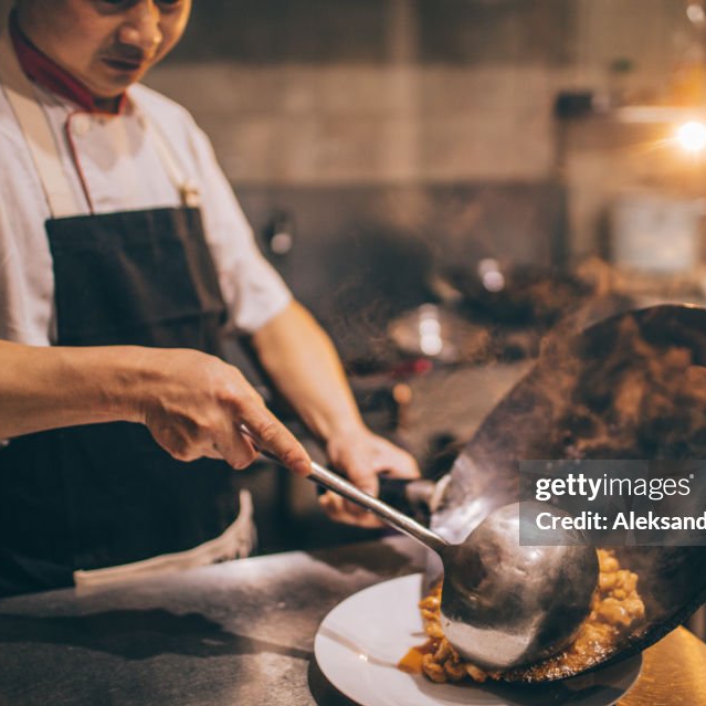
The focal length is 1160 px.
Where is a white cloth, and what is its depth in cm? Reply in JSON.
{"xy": [185, 558], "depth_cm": 131.8}
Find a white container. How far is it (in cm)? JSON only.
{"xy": [656, 232], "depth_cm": 259.1}
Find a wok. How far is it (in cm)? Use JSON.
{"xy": [566, 436], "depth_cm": 114.9}
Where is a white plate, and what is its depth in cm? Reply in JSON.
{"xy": [442, 705], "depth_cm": 93.6}
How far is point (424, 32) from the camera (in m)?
2.386
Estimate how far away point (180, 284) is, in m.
1.308
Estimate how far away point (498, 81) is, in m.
2.515
